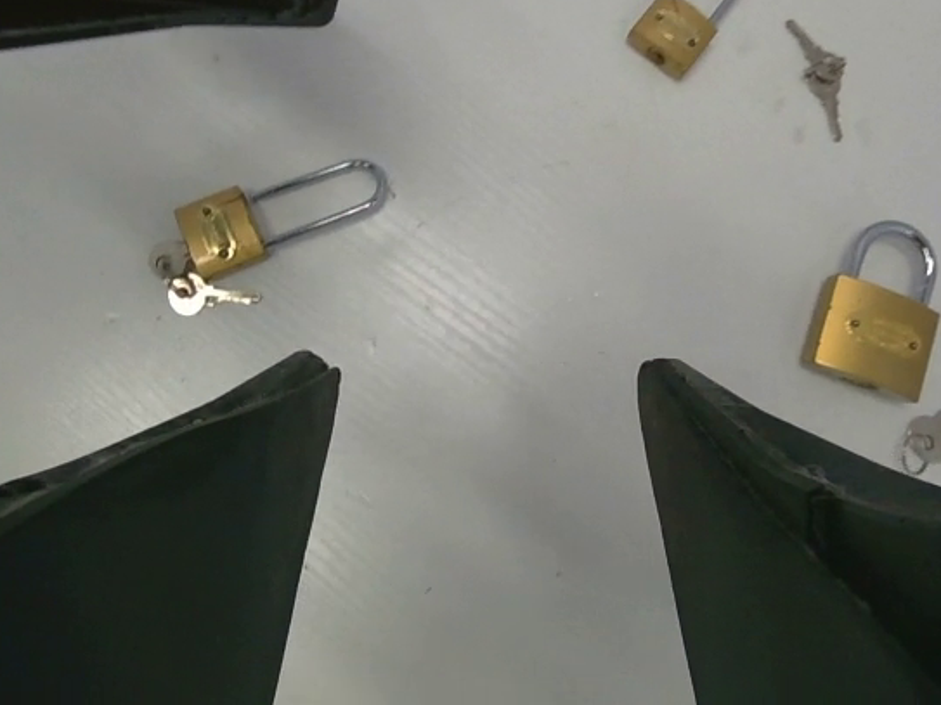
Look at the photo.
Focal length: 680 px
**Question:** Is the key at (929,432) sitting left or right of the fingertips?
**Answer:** right

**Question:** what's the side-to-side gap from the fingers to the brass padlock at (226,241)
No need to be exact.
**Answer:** left: 4 inches

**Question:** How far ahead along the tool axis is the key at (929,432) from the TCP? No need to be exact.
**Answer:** about 2 inches

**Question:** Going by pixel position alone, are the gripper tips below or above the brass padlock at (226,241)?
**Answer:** below

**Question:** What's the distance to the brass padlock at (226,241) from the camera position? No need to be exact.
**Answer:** about 10 inches

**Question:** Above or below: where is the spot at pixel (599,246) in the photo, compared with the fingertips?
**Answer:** above

